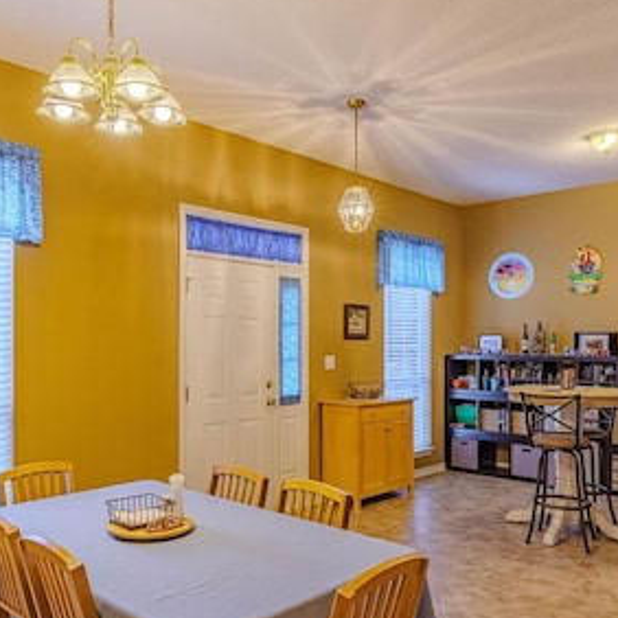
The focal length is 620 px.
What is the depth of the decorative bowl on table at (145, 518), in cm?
216.8
